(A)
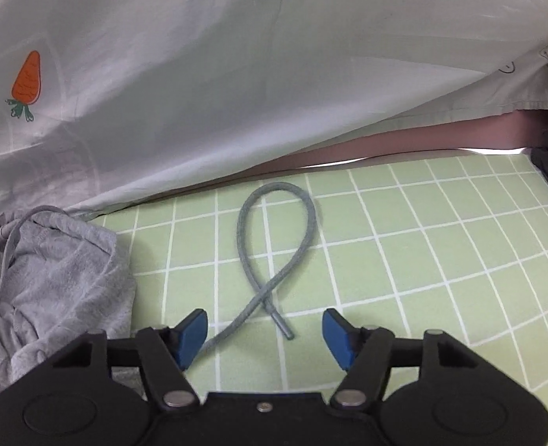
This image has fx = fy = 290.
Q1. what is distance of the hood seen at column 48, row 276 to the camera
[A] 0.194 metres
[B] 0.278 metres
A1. [A] 0.194 metres

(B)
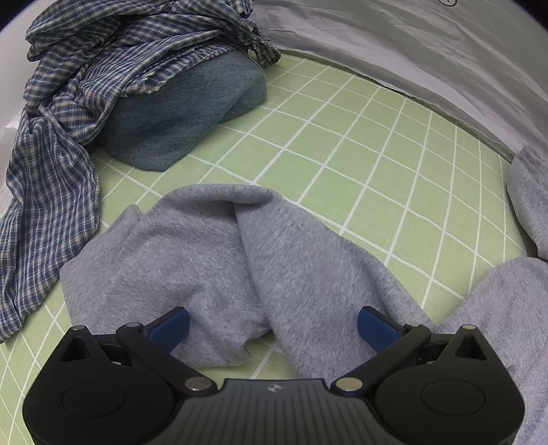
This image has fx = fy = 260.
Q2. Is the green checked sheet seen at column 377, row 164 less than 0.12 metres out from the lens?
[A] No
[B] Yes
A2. [A] No

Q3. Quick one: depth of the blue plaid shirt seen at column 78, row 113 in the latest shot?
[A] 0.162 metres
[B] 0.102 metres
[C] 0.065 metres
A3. [A] 0.162 metres

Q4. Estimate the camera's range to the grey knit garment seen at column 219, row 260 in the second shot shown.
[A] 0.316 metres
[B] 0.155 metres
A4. [B] 0.155 metres

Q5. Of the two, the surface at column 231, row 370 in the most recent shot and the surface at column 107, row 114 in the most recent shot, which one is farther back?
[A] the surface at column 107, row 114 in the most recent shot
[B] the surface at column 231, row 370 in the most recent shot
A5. [A] the surface at column 107, row 114 in the most recent shot

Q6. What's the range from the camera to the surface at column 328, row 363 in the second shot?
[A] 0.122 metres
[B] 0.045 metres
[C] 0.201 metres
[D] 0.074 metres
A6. [A] 0.122 metres

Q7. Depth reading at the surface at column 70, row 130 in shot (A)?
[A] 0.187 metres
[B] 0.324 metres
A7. [A] 0.187 metres

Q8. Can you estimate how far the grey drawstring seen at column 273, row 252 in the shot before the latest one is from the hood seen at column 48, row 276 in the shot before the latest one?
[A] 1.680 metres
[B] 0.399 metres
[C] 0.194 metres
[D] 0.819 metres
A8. [C] 0.194 metres

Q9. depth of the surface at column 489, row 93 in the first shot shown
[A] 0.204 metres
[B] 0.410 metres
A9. [A] 0.204 metres

